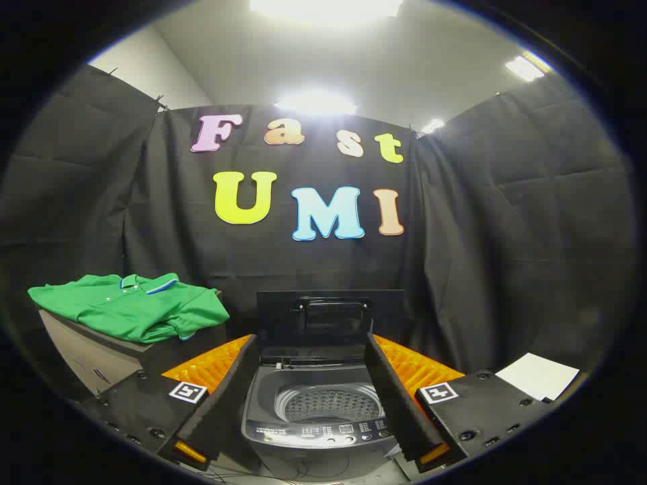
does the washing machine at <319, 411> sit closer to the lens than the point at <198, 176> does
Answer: Yep
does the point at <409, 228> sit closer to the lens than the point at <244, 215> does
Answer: Nope
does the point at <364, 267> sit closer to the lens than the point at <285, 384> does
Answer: Nope
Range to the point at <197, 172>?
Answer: 0.965 metres
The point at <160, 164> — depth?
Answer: 0.861 metres
